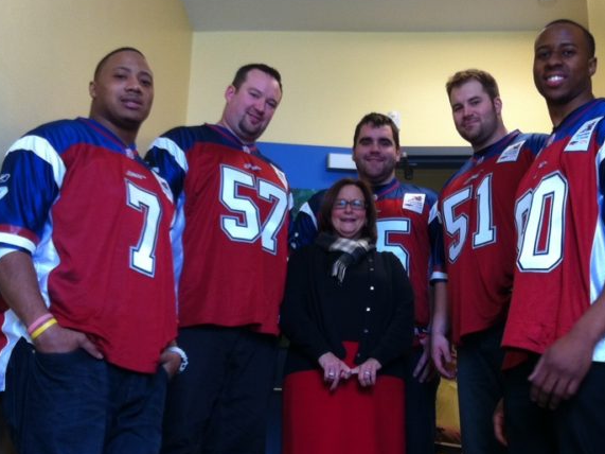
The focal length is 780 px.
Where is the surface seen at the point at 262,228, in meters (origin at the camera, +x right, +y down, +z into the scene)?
(-0.13, 0.01, 2.62)

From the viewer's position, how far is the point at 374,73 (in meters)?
4.89

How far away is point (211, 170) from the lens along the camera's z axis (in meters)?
2.65

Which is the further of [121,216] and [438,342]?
[438,342]

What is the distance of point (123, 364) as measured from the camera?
6.48 feet

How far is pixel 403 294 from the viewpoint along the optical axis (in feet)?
8.47

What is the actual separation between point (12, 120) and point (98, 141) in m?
0.32

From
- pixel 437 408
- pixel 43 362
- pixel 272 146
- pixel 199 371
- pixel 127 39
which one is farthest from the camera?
pixel 272 146

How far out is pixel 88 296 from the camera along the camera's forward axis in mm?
1969

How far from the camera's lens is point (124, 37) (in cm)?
357

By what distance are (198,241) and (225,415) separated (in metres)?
0.55

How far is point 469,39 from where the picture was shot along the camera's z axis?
491cm

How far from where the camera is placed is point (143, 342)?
6.71 ft

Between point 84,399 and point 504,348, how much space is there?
1076 mm

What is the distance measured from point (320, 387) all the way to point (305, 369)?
8 centimetres

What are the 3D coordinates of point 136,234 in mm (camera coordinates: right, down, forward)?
(-442, 21, 2137)

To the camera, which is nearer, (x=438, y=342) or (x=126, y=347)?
(x=126, y=347)

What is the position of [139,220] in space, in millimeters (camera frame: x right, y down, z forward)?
(-440, -19, 2168)

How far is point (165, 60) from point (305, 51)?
0.99 m

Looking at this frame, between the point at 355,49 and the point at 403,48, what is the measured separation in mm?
305

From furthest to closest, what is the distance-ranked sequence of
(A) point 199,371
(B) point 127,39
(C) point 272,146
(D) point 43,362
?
(C) point 272,146 > (B) point 127,39 > (A) point 199,371 > (D) point 43,362

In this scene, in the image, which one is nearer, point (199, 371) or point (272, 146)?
point (199, 371)

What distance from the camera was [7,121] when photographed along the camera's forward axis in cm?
232
